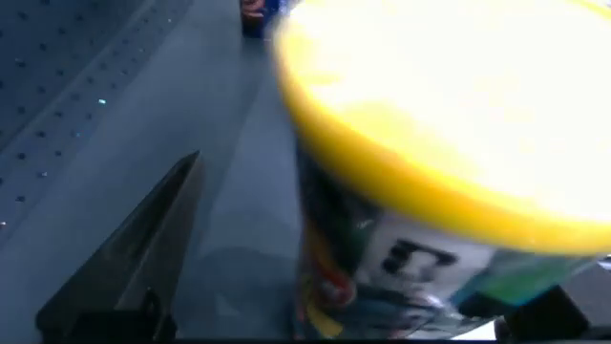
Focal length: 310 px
Of the spot at pixel [131, 279] and the spot at pixel [93, 96], the one nearer the lens is the spot at pixel [131, 279].
From the lens, the spot at pixel [221, 182] is about 29.0 cm away.
Measured from the camera, the spot at pixel [140, 239] is 8.4 cm away.
Out of the spot at pixel [139, 247] and the spot at pixel [88, 40], closest to the camera is the spot at pixel [139, 247].
The range from the camera to the spot at pixel [166, 161] is 30.6 cm.
